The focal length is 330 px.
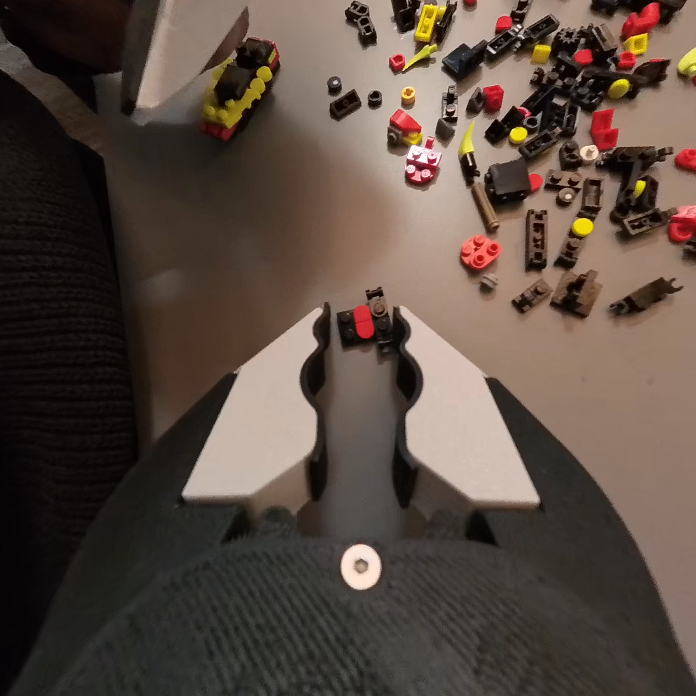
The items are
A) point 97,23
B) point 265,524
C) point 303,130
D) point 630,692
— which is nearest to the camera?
point 630,692

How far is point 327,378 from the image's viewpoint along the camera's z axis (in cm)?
15.6

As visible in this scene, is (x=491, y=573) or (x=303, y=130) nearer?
(x=491, y=573)

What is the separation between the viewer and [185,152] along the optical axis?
0.631ft

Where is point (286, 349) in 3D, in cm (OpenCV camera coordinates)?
(-1.9, 0.0, 10.5)

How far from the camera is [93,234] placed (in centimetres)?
16.2

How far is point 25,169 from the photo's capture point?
150mm

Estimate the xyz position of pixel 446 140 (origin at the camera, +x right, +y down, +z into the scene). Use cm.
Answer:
(5.2, -10.9, 16.8)

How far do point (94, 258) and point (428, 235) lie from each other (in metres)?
0.157

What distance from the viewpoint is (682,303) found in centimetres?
13.6

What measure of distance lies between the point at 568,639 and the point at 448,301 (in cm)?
12.7

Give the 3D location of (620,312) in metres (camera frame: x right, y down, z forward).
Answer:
(0.117, -0.016, 0.136)

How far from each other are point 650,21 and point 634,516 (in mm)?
233

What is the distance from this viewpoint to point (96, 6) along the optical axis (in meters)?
0.123

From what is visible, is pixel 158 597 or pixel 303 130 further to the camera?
pixel 303 130

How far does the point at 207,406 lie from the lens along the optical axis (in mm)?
85

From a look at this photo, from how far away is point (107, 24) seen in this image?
128 mm

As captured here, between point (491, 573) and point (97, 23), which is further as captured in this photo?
point (97, 23)

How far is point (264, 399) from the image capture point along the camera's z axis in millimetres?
87

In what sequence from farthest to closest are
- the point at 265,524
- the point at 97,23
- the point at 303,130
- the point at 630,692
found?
1. the point at 303,130
2. the point at 97,23
3. the point at 265,524
4. the point at 630,692

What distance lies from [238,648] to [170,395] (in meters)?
0.143

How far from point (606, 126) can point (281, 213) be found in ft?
0.545

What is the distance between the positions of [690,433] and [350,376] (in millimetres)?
140
